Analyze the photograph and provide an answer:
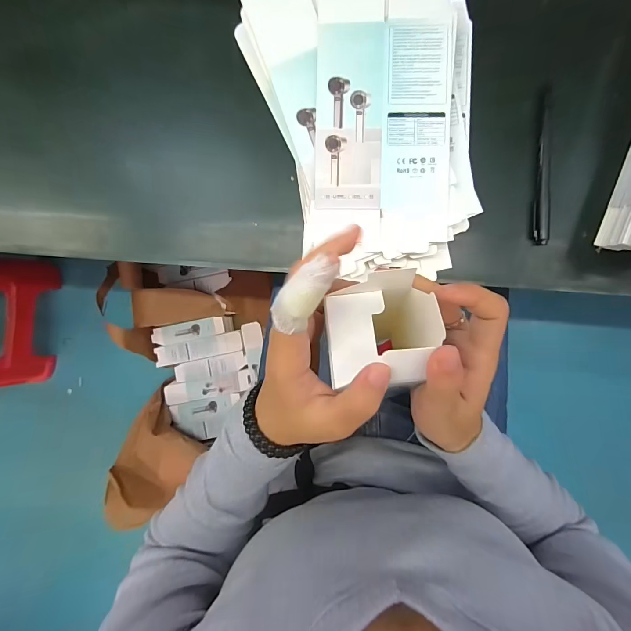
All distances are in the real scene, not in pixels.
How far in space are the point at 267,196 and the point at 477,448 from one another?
0.35 m

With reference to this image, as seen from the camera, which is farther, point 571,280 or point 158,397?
point 158,397

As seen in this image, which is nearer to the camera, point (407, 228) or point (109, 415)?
point (407, 228)

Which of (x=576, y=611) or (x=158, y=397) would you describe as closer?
(x=576, y=611)

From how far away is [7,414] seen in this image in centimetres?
148.4

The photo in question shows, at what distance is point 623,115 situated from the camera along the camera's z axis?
295 millimetres

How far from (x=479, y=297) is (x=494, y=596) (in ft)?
0.56

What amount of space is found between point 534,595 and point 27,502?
205.2 centimetres

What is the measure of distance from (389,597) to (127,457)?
3.538 ft

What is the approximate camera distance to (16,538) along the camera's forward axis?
1.60 m

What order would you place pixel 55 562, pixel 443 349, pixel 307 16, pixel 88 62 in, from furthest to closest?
pixel 55 562 > pixel 88 62 > pixel 307 16 > pixel 443 349

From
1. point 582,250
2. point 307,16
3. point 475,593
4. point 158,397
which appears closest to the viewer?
point 475,593

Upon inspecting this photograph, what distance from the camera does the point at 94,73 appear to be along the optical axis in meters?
0.35

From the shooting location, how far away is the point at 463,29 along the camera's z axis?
0.973 ft

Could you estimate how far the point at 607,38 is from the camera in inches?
11.32

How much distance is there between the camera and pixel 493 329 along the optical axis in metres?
0.19

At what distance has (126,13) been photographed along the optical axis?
33.4 cm

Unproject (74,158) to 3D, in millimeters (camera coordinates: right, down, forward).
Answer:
(-260, -173, 381)

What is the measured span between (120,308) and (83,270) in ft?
1.01

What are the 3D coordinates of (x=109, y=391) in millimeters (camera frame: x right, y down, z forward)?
(-1005, 361, 1809)

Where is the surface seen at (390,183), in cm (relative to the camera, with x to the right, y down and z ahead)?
(6.6, -11.6, 28.9)

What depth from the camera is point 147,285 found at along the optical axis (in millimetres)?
1047

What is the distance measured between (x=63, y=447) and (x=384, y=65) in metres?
2.01
